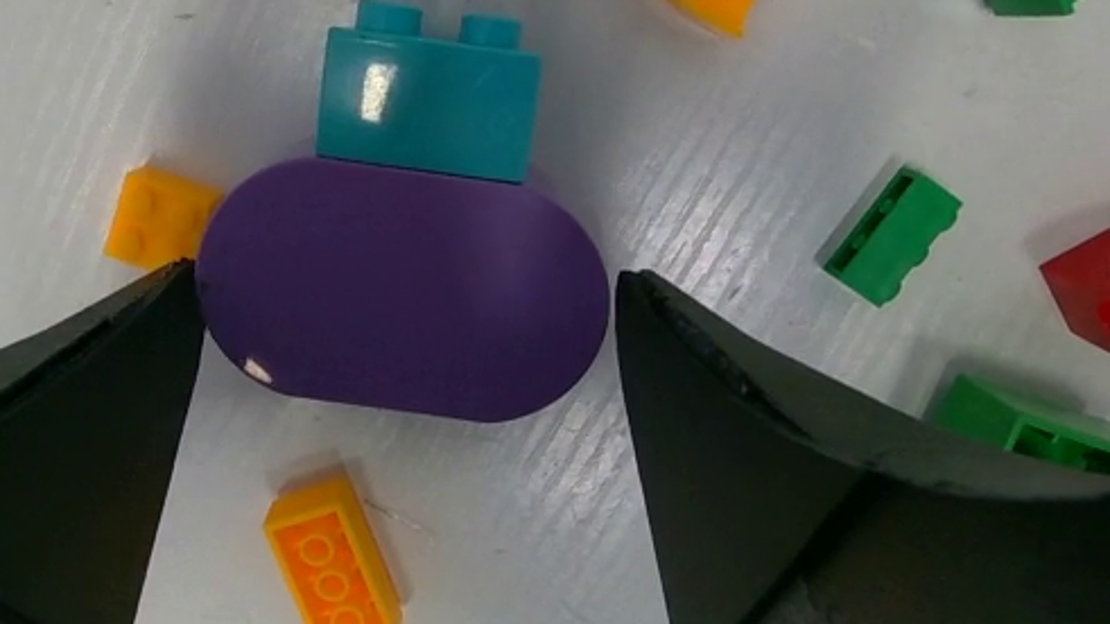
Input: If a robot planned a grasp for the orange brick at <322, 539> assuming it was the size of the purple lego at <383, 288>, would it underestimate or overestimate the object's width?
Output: Overestimate.
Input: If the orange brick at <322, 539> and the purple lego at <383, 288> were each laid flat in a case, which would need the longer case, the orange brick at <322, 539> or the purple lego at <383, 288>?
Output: The purple lego.
